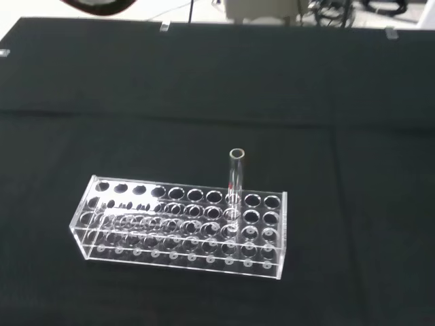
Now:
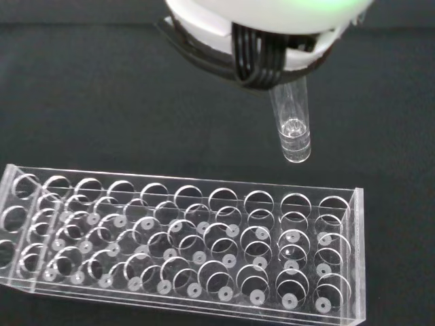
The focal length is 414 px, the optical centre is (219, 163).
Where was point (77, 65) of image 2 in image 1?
[117, 134]
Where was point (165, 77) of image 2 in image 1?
[173, 144]
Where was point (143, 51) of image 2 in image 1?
[160, 129]
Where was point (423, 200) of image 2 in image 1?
[322, 215]
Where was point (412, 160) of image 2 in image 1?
[317, 195]
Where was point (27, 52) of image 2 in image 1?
[83, 125]
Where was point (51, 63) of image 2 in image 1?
[99, 132]
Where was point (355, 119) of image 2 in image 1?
[286, 173]
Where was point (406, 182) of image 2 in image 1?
[313, 205]
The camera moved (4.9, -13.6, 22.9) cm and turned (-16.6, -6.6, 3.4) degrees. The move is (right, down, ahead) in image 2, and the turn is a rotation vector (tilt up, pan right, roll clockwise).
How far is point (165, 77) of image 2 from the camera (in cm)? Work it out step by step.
Same point in image 1: (173, 144)
Lens distortion: small
Corrected for the turn = (173, 144) rotated by (16.6, 6.6, -3.4) degrees = (215, 21)
Disparity in y = 21 - 77 = -56 px
Pixels from centre = 21 - 163 = -142 px
Depth = (focal length × move down - pixels from centre × move ahead) / disparity = (414 × (-13.6) - (-142) × 22.9) / (-56) = (-5630.4 - (-3251.8)) / (-56) = -2378.6 / (-56) = 42.5 cm
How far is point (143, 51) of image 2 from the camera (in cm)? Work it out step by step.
Same point in image 1: (160, 129)
Lens distortion: small
Corrected for the turn = (160, 129) rotated by (16.6, 6.6, -3.4) degrees = (200, 5)
Disparity in x = 200 - 143 = 57 px
Pixels from centre = 200 - 219 = -19 px
Depth = (focal length × move right - pixels from centre × move ahead) / disparity = (414 × 4.9 - (-19) × 22.9) / 57 = (2028.6 - (-435.1)) / 57 = 2463.7 / 57 = 43.2 cm
